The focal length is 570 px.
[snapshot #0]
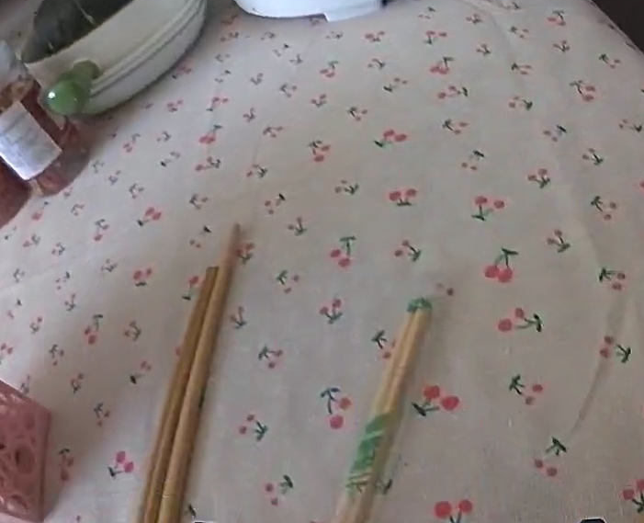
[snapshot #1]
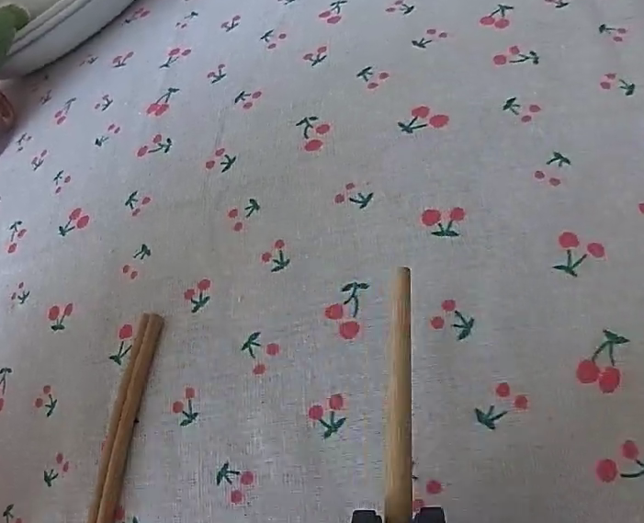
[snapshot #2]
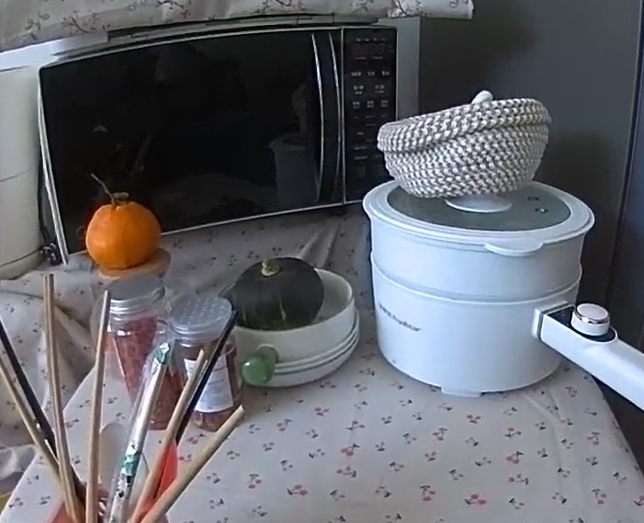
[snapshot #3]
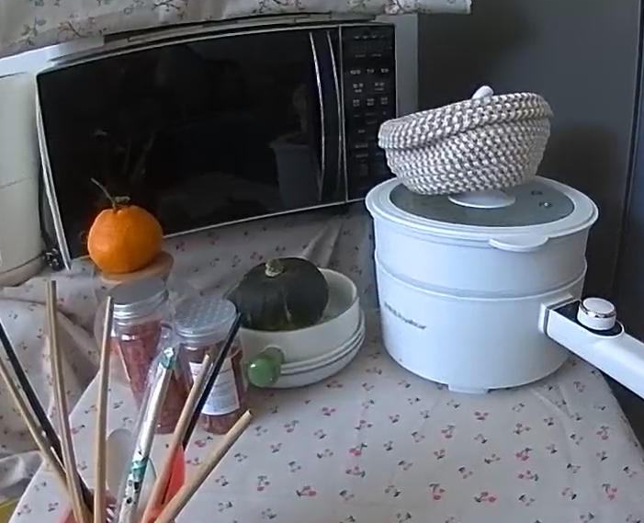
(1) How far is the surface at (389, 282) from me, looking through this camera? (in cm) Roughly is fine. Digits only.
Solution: 56
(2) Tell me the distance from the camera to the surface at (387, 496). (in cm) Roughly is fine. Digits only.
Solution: 44
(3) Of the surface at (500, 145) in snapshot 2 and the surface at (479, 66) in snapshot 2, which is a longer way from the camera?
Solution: surface at (479, 66) in snapshot 2
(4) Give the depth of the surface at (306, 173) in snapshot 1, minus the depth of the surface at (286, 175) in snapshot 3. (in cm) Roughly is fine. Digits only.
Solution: -53
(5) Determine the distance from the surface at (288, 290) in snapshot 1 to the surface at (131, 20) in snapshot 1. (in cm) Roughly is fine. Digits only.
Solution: 23
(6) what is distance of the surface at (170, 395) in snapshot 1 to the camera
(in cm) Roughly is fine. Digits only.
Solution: 17
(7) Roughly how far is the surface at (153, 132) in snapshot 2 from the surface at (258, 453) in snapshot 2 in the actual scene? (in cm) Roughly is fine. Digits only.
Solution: 40
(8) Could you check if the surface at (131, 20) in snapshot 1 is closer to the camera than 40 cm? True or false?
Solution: True
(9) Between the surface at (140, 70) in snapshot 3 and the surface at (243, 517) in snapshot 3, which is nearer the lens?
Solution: surface at (243, 517) in snapshot 3
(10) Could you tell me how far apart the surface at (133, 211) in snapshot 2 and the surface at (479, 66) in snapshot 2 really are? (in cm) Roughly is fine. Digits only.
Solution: 57
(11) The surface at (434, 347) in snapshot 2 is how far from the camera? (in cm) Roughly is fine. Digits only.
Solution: 54
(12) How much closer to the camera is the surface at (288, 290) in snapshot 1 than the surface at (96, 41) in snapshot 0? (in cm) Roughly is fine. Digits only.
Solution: 20
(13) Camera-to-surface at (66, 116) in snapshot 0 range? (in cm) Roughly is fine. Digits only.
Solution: 39
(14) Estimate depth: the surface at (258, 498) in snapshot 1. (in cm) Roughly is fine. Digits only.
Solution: 15
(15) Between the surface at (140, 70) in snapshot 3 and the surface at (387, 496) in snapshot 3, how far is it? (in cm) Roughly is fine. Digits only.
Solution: 54
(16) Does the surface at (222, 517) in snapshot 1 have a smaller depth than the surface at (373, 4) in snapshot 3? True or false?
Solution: True
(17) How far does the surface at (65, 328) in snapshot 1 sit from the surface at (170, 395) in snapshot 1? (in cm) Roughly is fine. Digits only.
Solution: 6
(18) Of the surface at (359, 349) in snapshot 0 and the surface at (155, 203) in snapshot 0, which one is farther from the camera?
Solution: surface at (155, 203) in snapshot 0
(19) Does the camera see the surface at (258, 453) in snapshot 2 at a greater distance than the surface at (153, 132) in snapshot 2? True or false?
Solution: False
